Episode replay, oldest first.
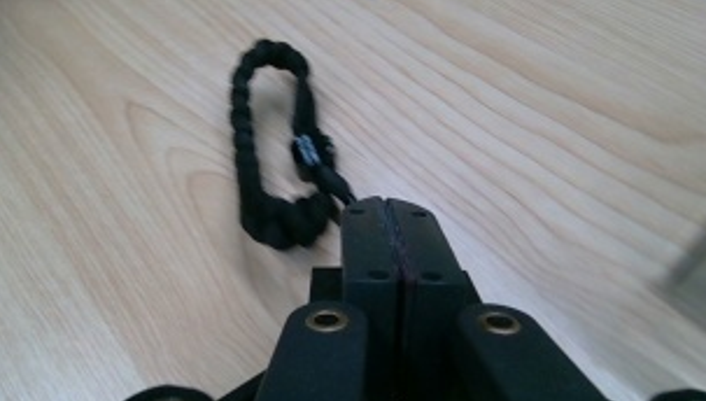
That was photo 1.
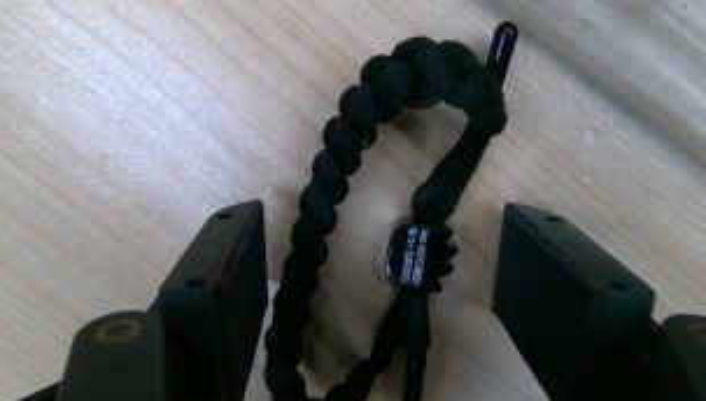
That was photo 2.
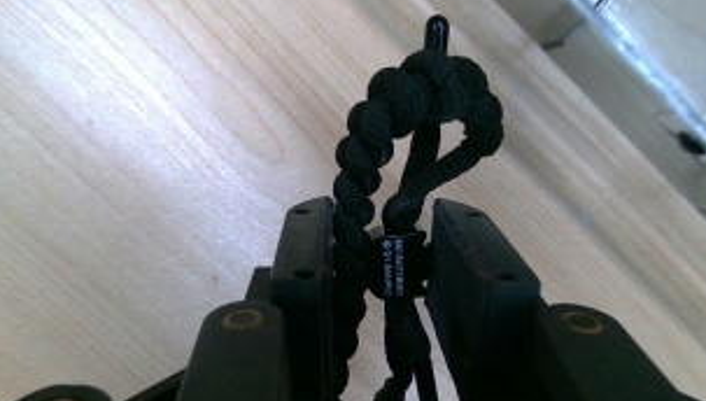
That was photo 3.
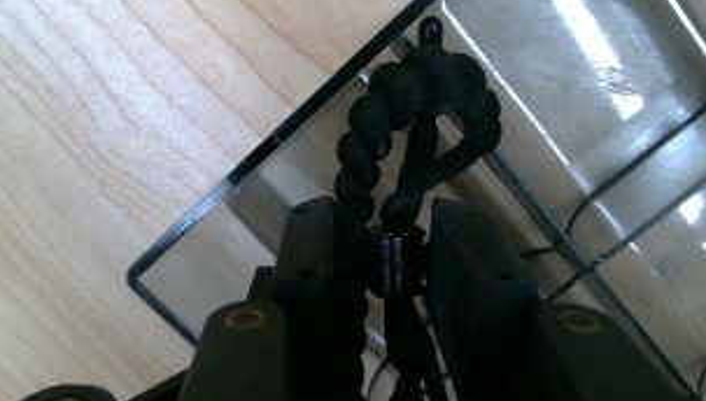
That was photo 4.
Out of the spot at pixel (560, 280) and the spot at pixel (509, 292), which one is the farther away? The spot at pixel (560, 280)
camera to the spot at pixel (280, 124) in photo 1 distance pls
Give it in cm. About 17.6 cm
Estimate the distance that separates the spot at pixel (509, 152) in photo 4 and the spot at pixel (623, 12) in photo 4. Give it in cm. About 3.8 cm
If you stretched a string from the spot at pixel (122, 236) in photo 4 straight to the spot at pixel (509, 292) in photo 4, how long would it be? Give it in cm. About 9.9 cm
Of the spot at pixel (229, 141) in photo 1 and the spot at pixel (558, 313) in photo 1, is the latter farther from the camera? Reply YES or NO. NO
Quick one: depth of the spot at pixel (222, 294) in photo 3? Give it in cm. About 14.9 cm
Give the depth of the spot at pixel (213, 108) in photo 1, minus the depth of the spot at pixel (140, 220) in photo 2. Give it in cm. 6.9 cm
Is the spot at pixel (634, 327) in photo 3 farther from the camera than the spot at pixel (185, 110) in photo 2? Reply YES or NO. YES
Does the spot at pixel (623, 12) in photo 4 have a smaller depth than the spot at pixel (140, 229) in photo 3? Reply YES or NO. YES
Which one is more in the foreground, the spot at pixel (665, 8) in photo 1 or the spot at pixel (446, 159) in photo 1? The spot at pixel (446, 159) in photo 1
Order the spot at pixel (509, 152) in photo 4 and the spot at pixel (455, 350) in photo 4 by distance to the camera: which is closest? The spot at pixel (455, 350) in photo 4
